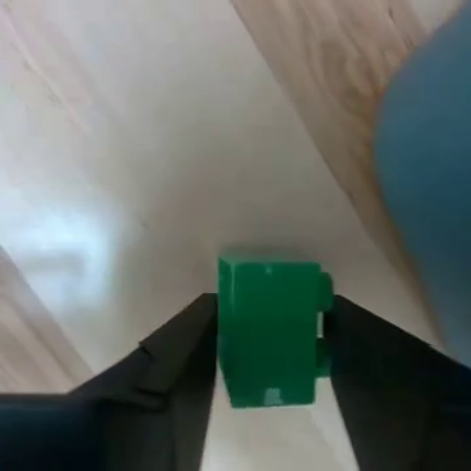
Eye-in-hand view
the small green block physical width: 21 millimeters
longest side of the small green block: 31 millimeters
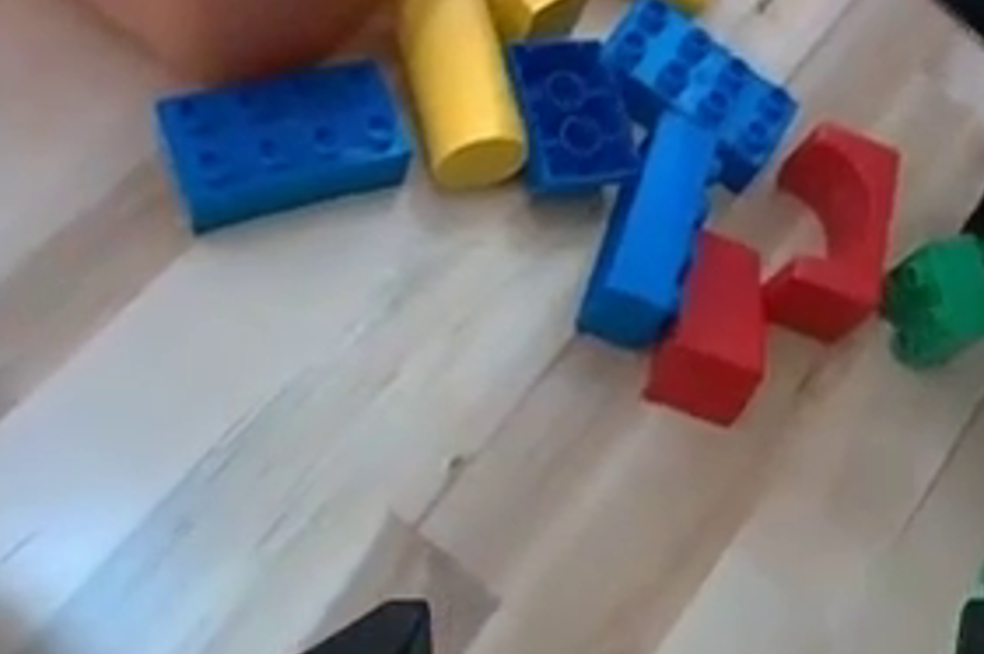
the blue block seen at (x=292, y=141) physical width: 36 millimeters
longest side of the blue block seen at (x=292, y=141): 64 millimeters
